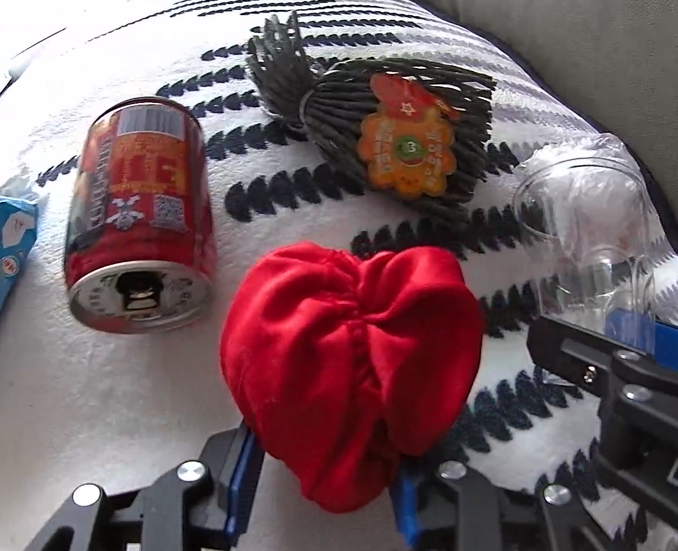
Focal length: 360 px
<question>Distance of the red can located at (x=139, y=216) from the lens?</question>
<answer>That's 0.102 m.</answer>
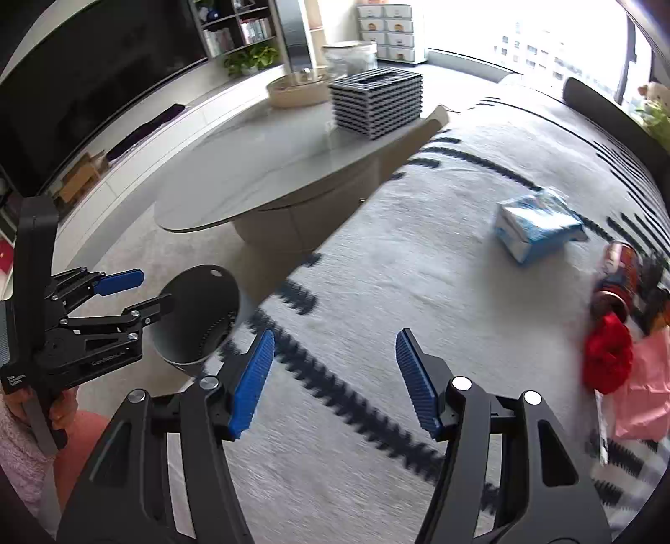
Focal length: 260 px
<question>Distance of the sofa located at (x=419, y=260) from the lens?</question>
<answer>That's 0.265 m.</answer>
